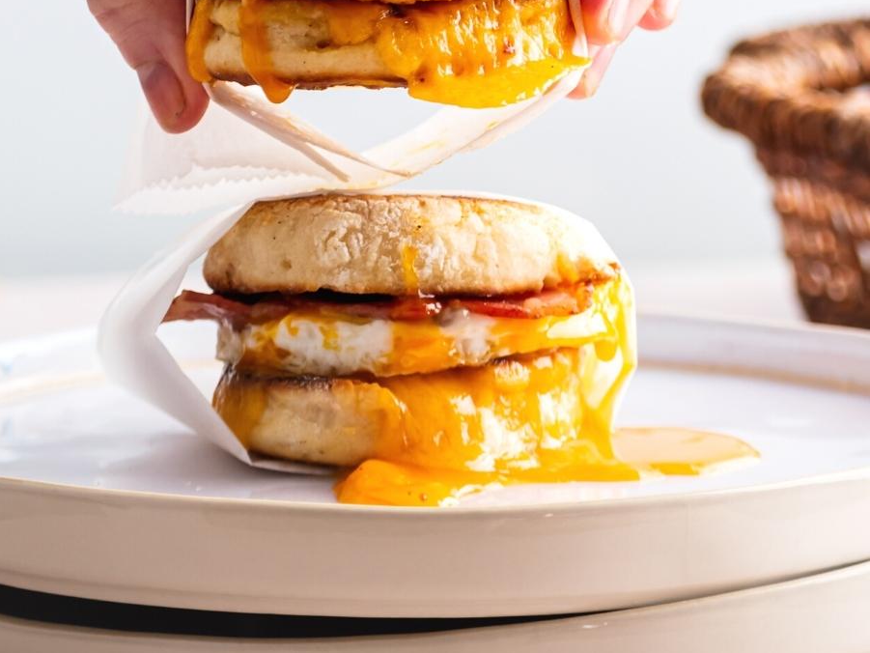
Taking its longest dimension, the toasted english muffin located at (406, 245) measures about 9 cm.
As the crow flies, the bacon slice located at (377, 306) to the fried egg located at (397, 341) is 1 cm.
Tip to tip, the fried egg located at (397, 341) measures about 9 cm.
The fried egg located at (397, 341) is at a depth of 56 cm.
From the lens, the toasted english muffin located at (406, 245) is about 55 cm away.
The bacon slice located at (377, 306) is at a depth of 56 cm.
